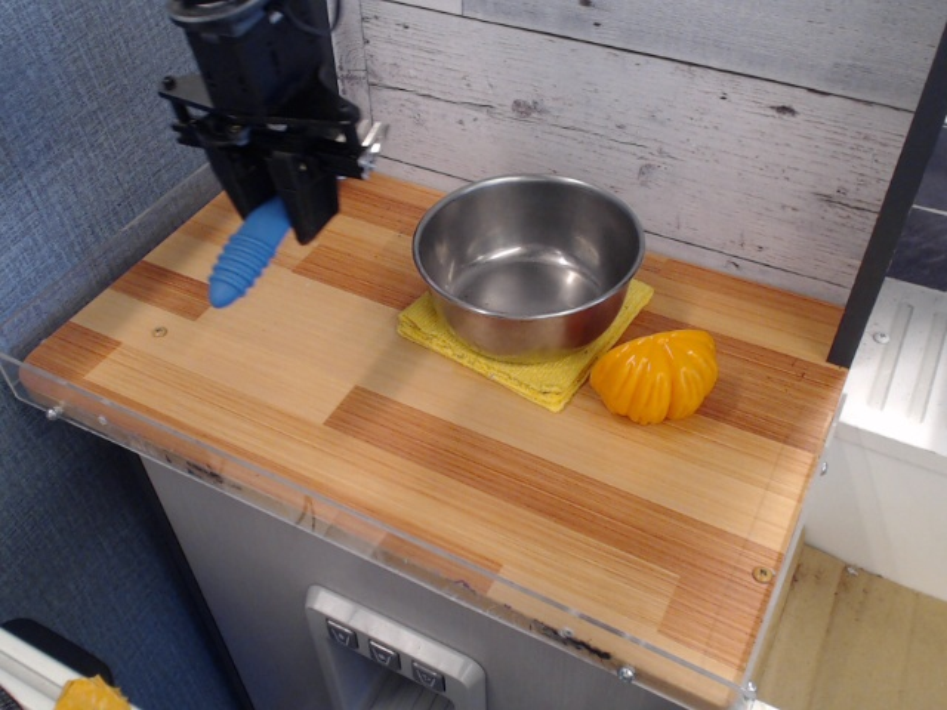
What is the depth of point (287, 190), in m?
0.384
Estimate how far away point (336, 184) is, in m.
0.404
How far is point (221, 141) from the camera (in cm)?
38.7
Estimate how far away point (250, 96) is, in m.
0.358
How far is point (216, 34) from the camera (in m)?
0.342
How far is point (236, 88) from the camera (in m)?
0.358
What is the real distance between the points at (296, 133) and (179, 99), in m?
0.057
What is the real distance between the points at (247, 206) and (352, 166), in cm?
6.6
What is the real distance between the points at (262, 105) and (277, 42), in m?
0.026
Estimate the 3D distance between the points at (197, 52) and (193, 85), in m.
0.038
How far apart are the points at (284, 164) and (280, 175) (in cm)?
0.8
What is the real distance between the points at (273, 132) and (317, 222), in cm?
4.3
